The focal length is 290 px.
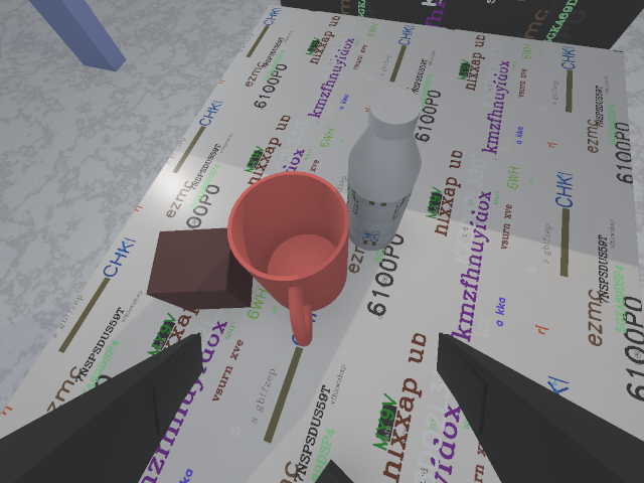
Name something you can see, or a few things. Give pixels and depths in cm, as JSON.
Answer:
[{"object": "block", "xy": [198, 271], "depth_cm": 24.2}, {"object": "mug", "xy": [293, 243], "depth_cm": 31.8}, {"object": "bottle", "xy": [383, 168], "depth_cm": 19.6}]

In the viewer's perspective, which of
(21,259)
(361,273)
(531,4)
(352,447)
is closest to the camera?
(352,447)

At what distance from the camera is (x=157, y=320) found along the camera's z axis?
0.298m

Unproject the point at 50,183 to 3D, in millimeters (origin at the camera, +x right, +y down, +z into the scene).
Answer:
(-1343, -286, 1456)

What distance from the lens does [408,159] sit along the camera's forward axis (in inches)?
7.68

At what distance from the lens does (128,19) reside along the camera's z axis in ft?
6.498

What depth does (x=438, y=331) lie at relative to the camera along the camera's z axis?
0.905 feet

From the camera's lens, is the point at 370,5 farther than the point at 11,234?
No

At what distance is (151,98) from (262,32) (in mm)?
1537

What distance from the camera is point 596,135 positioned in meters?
0.353

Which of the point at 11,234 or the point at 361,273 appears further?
the point at 11,234

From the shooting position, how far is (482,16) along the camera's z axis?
0.475 m

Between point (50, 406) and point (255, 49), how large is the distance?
51.0cm

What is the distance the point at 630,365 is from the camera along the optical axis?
254mm

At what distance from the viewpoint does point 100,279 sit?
1.051 ft

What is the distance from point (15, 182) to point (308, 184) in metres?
1.983

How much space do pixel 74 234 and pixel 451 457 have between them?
1.648 meters

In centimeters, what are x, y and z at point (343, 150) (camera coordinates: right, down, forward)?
(2.7, -11.4, 36.9)
